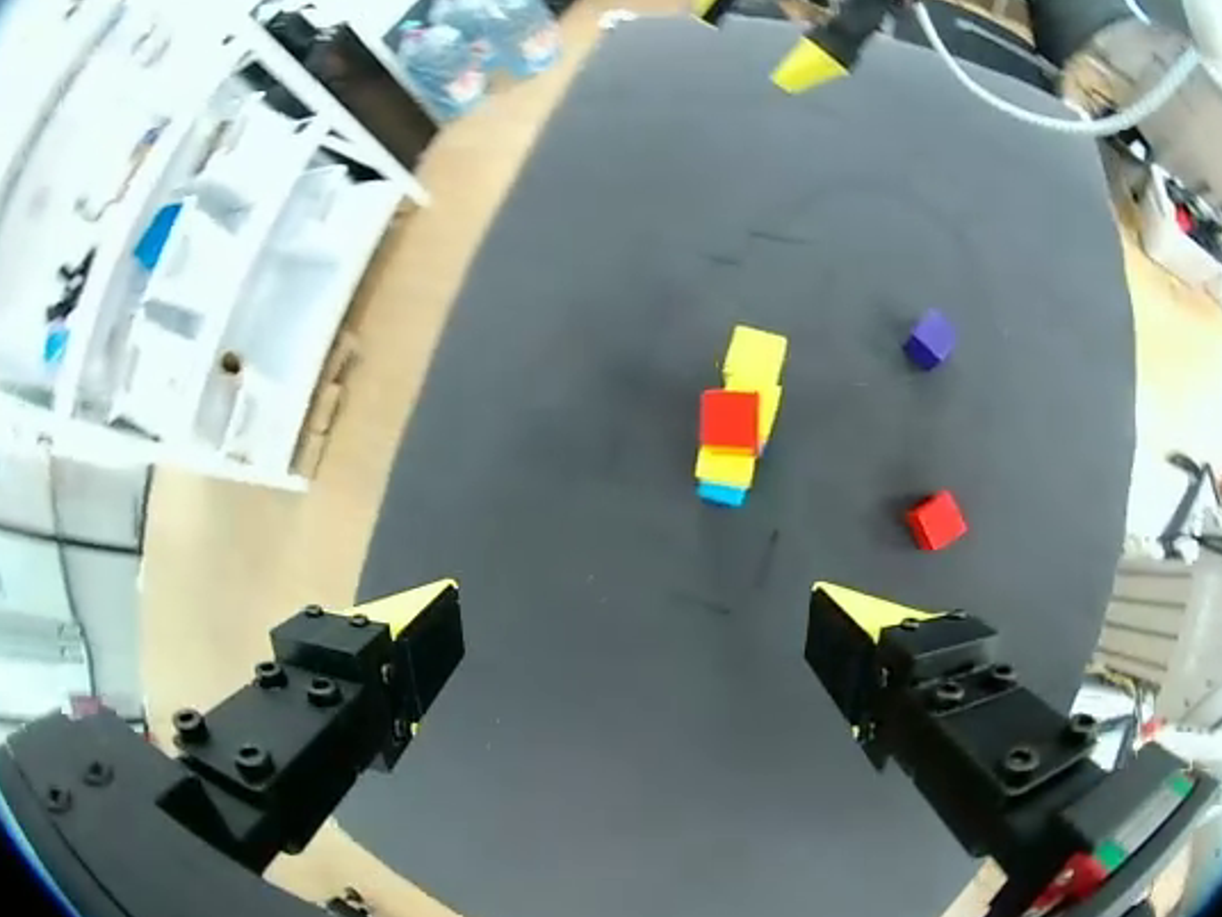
Prompt: Distance between the red cube at <728, 409> and the small purple cube at <931, 345> please
Measure in cm. Digits only.
Response: 18.4

Prompt: Judging by the image, how wide do you think the red cube at <728, 409> is? Measure in cm. Digits only.
Response: 3.0

Prompt: For this photo, is the small purple cube at <931, 345> or the red cube at <728, 409> closer to the camera?
Response: red cube

